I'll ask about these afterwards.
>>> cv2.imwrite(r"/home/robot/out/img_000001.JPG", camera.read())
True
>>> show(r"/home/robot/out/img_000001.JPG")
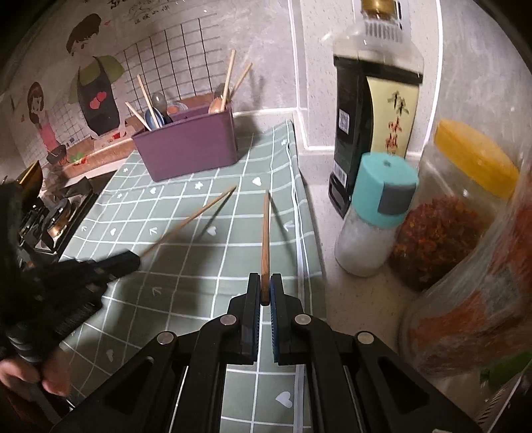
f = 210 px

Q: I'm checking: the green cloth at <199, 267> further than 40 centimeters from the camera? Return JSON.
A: {"value": false}
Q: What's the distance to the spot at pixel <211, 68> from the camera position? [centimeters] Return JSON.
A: {"value_cm": 32.7}
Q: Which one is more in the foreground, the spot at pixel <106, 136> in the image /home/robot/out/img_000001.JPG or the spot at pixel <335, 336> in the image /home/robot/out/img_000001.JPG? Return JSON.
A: {"value": "spot at pixel <335, 336> in the image /home/robot/out/img_000001.JPG"}
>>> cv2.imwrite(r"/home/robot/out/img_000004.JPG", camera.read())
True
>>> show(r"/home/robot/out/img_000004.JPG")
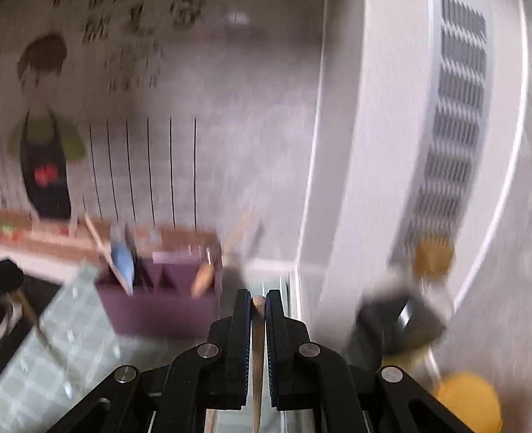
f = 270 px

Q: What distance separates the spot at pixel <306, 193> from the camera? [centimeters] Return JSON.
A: {"value_cm": 42.7}
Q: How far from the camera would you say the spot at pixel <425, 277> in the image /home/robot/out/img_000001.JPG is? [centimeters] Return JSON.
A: {"value_cm": 15.1}
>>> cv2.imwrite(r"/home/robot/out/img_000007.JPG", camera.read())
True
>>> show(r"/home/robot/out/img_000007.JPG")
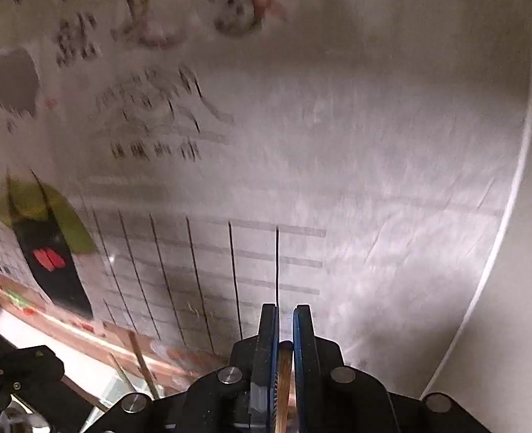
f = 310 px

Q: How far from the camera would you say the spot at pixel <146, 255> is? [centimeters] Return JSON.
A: {"value_cm": 30.5}
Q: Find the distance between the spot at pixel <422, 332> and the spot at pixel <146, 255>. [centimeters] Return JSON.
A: {"value_cm": 28.6}
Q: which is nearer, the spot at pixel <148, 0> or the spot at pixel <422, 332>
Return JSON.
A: {"value": "spot at pixel <148, 0>"}
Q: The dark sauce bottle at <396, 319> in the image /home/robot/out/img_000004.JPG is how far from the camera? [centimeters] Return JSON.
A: {"value_cm": 20.0}
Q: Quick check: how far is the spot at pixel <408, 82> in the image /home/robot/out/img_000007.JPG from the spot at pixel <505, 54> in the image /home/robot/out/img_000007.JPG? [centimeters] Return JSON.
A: {"value_cm": 7.7}
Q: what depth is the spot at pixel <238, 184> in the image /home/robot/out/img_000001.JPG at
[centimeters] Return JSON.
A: {"value_cm": 31.3}
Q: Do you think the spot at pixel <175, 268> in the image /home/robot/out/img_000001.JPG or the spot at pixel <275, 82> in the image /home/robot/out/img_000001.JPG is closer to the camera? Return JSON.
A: {"value": "spot at pixel <175, 268> in the image /home/robot/out/img_000001.JPG"}
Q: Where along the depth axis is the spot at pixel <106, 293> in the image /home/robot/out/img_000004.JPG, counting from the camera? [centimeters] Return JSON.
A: {"value_cm": 31.5}
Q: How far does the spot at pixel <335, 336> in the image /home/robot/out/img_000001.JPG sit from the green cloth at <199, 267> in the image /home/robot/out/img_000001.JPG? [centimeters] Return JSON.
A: {"value_cm": 18.4}
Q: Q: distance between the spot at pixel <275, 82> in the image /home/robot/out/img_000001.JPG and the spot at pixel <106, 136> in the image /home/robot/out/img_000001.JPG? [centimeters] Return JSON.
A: {"value_cm": 50.6}
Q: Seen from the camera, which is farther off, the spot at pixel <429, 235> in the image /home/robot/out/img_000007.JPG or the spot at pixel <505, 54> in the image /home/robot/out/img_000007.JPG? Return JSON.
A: {"value": "spot at pixel <429, 235> in the image /home/robot/out/img_000007.JPG"}
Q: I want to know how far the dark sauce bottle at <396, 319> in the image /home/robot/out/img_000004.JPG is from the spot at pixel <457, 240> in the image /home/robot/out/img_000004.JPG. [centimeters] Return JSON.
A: {"value_cm": 11.4}
